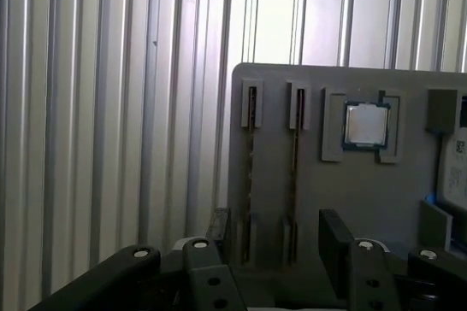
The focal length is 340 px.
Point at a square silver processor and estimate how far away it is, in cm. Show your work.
Location: (365, 118)
Edge pixels: (364, 146), (368, 103)
Apparent size = √((368 - 364)² + (146 - 103)²) = 43 px
True size ≈ 3.3 cm
Depth = focal length · true size / apparent size = 340 · 3.3 / 43 = 26.1 cm
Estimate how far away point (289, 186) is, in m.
0.275
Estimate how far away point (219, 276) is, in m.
0.088
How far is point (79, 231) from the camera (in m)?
0.279
